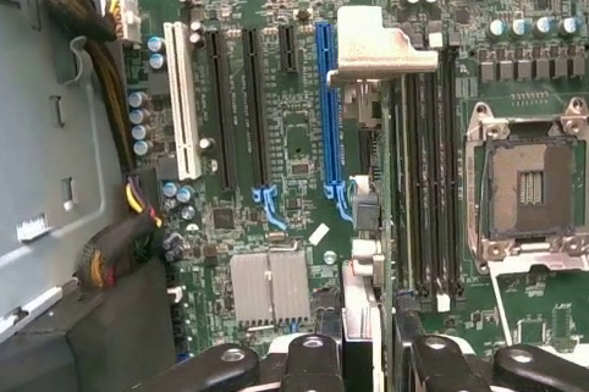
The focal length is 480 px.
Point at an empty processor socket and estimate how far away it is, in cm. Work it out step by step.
Pixel: (530, 189)
Endpoints: (531, 141), (533, 236)
Size in the image = √((533 - 531)² + (236 - 141)²) = 95 px
Actual size ≈ 5.7 cm
Depth = focal length · actual size / size in the image = 480 · 5.7 / 95 = 28.8 cm
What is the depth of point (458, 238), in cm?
28.5
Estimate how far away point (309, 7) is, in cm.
26.9
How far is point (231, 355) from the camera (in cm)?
10.4
